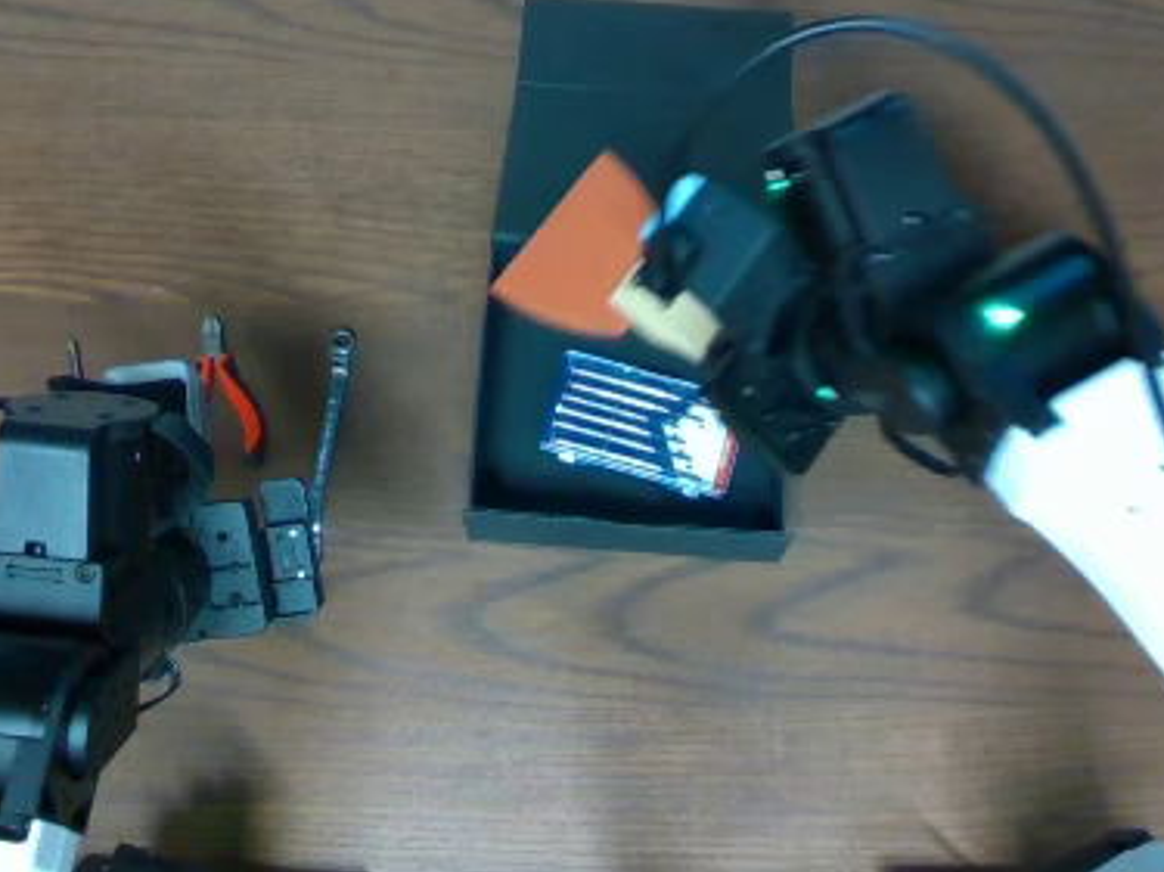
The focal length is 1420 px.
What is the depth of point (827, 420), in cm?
66.2
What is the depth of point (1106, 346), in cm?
48.2
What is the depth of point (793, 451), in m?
0.654
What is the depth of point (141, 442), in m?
0.553
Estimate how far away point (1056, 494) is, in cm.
47.6
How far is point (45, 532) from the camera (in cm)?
52.6
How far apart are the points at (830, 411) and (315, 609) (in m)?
0.261
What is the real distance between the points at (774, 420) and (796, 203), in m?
0.122
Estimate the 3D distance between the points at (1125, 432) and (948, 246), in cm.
10.9
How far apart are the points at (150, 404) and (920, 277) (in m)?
0.308
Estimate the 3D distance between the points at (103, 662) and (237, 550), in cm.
14.1
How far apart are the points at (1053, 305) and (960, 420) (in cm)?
5.1
